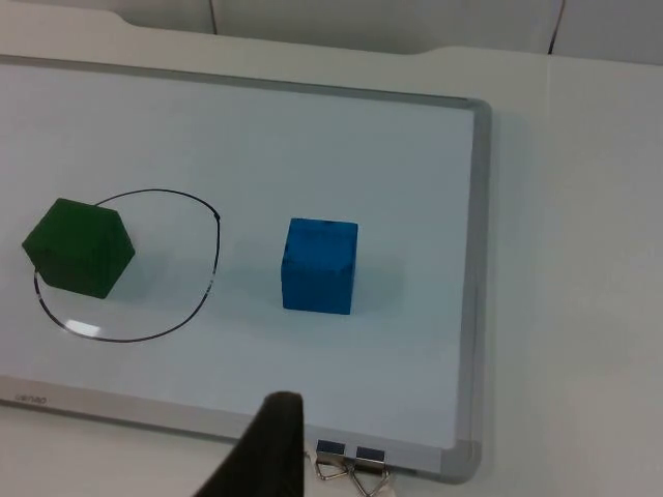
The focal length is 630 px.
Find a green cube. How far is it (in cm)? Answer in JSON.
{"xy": [79, 249], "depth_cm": 44.8}
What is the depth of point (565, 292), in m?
0.489
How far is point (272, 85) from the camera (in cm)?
66.5
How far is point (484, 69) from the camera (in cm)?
69.3
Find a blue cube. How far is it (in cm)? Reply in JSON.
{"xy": [318, 265], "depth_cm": 43.5}
